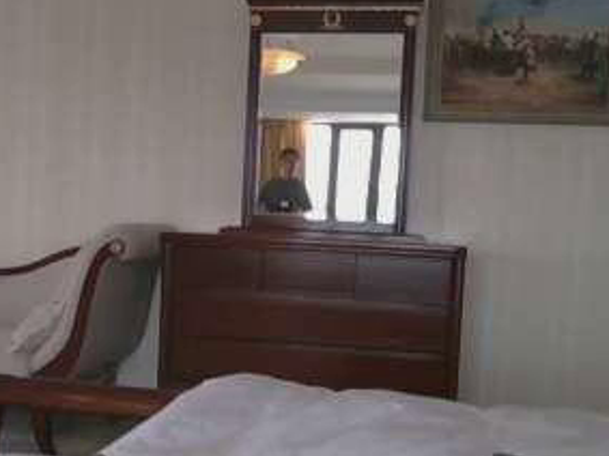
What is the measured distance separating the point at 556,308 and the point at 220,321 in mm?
1383

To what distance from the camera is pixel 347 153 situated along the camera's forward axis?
3596mm

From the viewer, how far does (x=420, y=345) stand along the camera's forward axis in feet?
10.285

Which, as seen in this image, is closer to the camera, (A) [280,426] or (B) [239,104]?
(A) [280,426]

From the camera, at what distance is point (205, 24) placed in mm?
3688

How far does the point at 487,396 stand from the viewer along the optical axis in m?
3.553

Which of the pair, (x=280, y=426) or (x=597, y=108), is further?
(x=597, y=108)

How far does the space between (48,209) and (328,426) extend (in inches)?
107.57

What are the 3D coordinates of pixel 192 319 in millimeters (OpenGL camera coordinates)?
(-432, -352, -3229)

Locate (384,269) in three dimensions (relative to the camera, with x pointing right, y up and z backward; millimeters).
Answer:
(290, -157, -3158)

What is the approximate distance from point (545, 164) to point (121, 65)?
72.94 inches

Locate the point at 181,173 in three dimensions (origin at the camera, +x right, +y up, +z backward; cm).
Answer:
(-54.0, 23.8, -371.0)

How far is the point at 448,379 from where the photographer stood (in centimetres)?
311.8

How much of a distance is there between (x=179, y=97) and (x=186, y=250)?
2.670 ft

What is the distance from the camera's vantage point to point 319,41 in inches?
141.40

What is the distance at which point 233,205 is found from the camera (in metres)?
3.682

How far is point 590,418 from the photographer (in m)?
1.596

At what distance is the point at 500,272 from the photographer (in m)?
3.548

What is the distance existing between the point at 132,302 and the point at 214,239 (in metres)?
0.441

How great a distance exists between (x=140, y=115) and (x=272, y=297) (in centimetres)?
110.5
